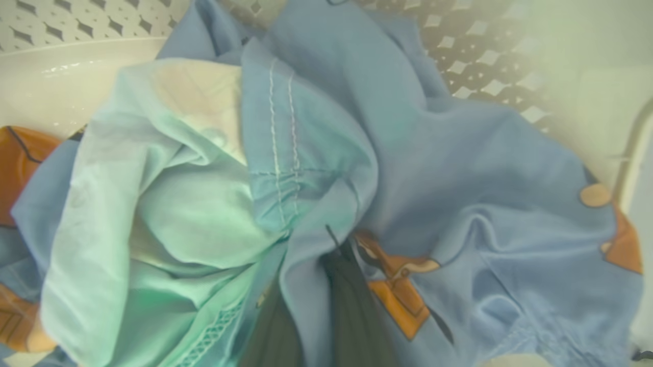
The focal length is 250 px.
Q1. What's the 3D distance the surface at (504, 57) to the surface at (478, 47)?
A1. 0.011 metres

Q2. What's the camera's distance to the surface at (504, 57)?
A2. 0.095 metres

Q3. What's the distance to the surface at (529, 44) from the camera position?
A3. 0.087 metres

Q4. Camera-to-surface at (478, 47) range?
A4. 0.097 metres

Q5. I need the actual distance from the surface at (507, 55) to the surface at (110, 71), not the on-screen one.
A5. 0.177 metres

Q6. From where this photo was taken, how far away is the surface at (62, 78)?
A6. 0.112 metres

